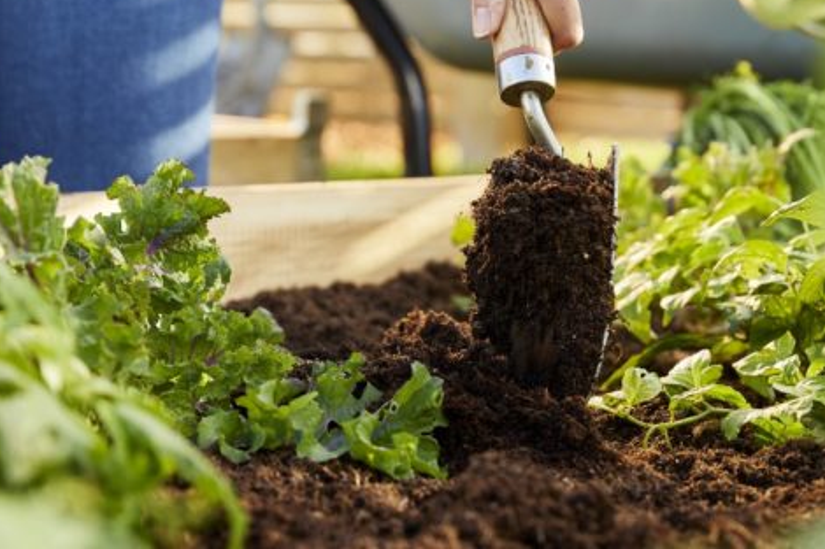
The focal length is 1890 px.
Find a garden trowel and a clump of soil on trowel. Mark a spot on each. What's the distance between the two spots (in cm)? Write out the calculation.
Garden trowel: at (534, 86), depth ~ 119.5 cm
Clump of soil on trowel: at (545, 267), depth ~ 114.1 cm
Offset across the image ~ 11.3 cm
Depth offset = 119.5 - 114.1 = 5.4 cm
Straight-line distance = sqrt(offset across the image**2 + depth offset**2) = sqrt(11.3**2 + 5.4**2) = 12.5 cm
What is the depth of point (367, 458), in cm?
103.6
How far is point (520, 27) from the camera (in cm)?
120.2
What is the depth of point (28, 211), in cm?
95.3
